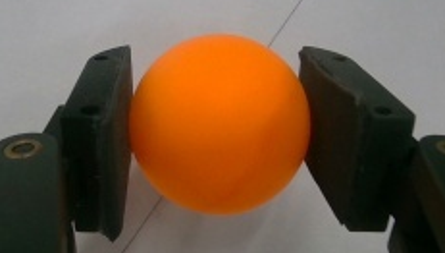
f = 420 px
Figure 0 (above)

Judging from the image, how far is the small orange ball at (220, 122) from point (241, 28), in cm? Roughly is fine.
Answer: Best guess: 8 cm.
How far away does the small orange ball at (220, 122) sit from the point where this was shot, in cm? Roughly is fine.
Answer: Maybe 8 cm.
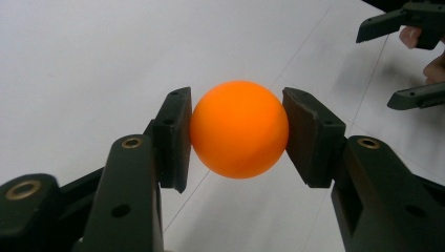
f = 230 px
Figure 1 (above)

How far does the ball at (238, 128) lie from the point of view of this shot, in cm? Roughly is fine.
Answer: That's 9 cm.
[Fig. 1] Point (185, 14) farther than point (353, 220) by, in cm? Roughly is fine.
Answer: Point (185, 14) is 21 cm farther back.
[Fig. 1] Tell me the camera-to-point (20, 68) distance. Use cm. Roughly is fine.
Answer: It's 20 cm away.
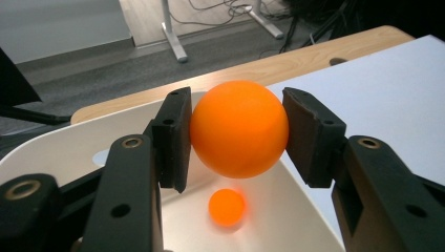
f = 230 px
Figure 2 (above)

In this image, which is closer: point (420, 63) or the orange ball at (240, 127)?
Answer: That would be the orange ball at (240, 127).
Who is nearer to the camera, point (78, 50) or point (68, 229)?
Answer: The nearer one is point (68, 229).
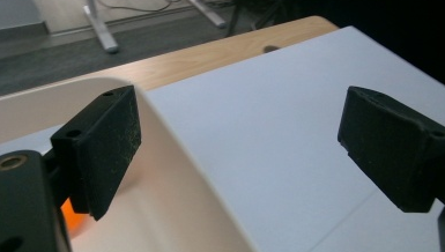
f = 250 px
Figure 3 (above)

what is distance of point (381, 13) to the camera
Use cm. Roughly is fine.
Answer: The camera is 125 cm from point (381, 13).
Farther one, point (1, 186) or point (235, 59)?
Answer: Point (235, 59) is the more distant one.
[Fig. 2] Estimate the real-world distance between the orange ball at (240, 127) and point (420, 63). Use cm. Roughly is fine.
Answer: 59 cm or so.
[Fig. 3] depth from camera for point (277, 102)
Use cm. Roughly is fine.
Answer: Its depth is about 41 cm.
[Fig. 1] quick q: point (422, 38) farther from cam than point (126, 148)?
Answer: yes
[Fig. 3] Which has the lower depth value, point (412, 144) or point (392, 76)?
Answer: Point (412, 144) is closest.
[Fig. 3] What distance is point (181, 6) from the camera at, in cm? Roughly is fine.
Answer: Roughly 201 cm from the viewpoint.
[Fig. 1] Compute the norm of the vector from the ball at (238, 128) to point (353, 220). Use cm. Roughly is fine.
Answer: That's roughly 5 cm.
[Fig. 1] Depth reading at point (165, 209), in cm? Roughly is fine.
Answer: Maybe 16 cm.
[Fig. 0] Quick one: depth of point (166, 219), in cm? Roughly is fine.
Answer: About 12 cm.
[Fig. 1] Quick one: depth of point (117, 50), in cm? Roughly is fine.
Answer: Looks like 23 cm.
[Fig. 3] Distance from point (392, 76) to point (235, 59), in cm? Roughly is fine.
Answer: 33 cm
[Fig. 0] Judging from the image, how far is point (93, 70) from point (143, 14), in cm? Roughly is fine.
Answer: 5 cm
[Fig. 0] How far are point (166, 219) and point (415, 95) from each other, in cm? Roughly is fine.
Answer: Looks like 10 cm.
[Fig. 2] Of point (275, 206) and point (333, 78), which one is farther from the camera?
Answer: The more distant is point (333, 78).
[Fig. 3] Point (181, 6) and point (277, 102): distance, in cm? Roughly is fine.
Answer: Around 190 cm.
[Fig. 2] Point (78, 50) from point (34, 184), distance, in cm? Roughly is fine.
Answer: Roughly 193 cm.
